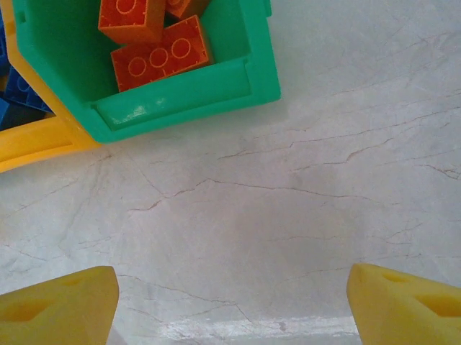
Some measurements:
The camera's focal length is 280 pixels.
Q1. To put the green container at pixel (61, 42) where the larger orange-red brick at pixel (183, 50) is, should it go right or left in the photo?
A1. Right.

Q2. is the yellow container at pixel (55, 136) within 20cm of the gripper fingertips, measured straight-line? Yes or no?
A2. Yes.

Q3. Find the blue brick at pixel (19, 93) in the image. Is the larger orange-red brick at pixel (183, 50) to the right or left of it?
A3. Right.

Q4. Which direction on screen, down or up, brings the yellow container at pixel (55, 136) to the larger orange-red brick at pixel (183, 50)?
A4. Up.

